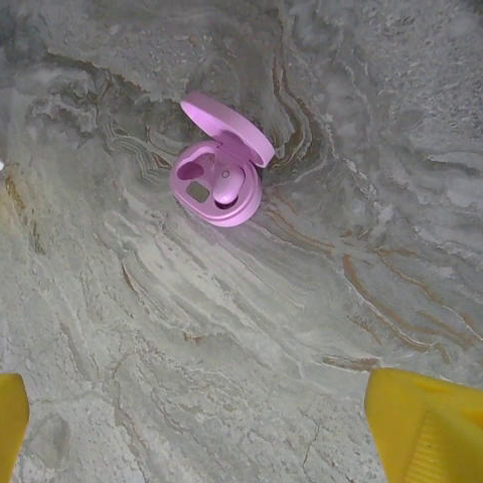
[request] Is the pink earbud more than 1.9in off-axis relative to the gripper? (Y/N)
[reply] N
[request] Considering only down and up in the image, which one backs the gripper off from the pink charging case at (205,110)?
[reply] Down
